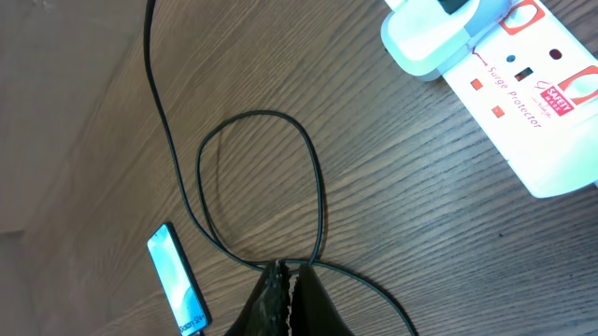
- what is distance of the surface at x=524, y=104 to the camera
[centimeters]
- 18.1 cm
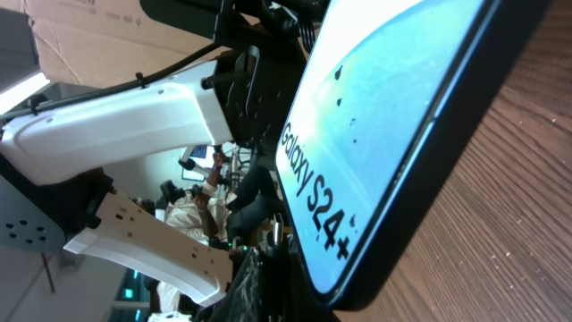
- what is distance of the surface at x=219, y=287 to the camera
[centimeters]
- 38.9 cm
